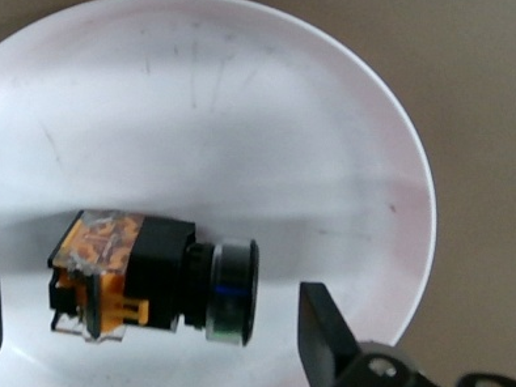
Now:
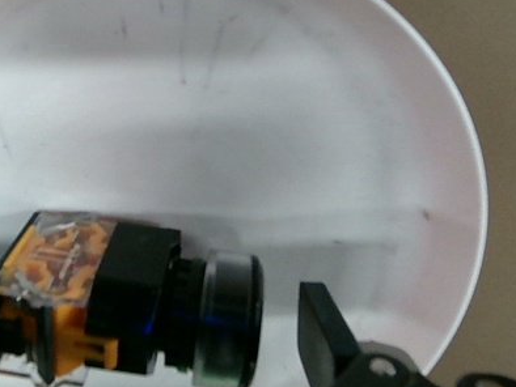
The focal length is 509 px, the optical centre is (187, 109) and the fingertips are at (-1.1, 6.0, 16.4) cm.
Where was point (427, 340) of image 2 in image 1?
[397, 310]
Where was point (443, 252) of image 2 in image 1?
[405, 237]
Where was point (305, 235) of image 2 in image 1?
[294, 223]
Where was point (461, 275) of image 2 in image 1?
[420, 257]
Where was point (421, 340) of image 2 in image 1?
[391, 309]
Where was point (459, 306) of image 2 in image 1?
[419, 282]
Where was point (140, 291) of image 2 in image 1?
[164, 264]
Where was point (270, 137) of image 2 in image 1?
[262, 147]
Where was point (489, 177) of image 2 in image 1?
[435, 177]
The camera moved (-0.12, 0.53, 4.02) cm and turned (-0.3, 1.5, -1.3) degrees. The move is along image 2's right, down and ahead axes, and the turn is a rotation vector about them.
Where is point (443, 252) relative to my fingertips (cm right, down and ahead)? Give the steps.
Match in image 1: (405, 237)
Lens distortion: small
Without the rotation = (405, 237) rotated by (0.3, -1.5, 1.3) degrees = (386, 238)
Parallax in x = 386 - 443 = -57 px
Pixels from centre = 386 - 187 = 199 px
Depth = (focal length * move right - pixels from centre * move ahead) / parallax = (509 * (-0.12) - 199 * 4.02) / (-57) = (-61.08 - 799.98) / (-57) = -861.06 / (-57) = 15.1 cm
Right of the camera = (x - centre x) * depth / focal length = (443 - 187) * 15.1 / 509 = 7.6 cm
Down from the camera = (y - centre y) * depth / focal length = (252 - 109) * 15.1 / 509 = 4.2 cm
From the fingertips = (right, down, depth) - fingertips = (7.6, 4.2, 15.1) - (-1.1, 6.0, 16.4) = (8.7, -1.8, -1.3) cm
Between the fingers? no
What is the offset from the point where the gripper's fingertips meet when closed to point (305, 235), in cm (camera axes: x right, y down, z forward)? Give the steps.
Match in image 1: (294, 223)
Lens distortion: small
Without the rotation = (294, 223) rotated by (0.3, -1.5, 1.3) degrees = (277, 222)
Parallax in x = 277 - 305 = -28 px
Pixels from centre = 277 - 187 = 90 px
Depth = (focal length * move right - pixels from centre * move ahead) / parallax = (509 * (-0.12) - 90 * 4.02) / (-28) = (-61.08 - 361.8) / (-28) = -422.88 / (-28) = 15.1 cm
Right of the camera = (x - centre x) * depth / focal length = (305 - 187) * 15.1 / 509 = 3.5 cm
Down from the camera = (y - centre y) * depth / focal length = (235 - 109) * 15.1 / 509 = 3.7 cm
From the fingertips = (right, down, depth) - fingertips = (3.5, 3.7, 15.1) - (-1.1, 6.0, 16.4) = (4.6, -2.3, -1.3) cm
Between the fingers? no
